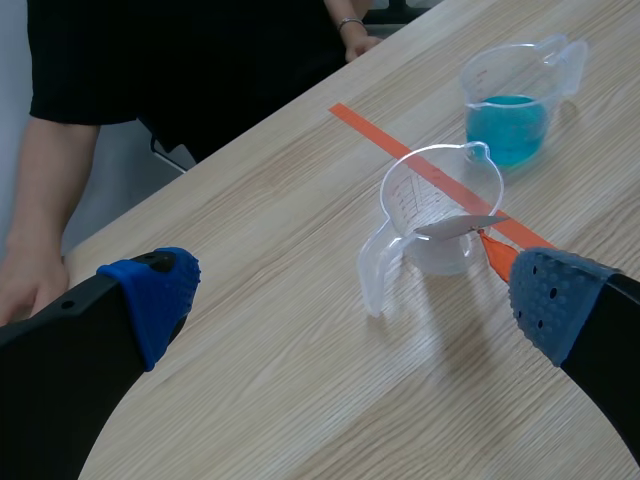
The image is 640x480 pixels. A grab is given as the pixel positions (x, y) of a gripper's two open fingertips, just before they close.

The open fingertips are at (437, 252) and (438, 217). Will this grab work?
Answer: Yes

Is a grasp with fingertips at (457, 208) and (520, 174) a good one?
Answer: Yes

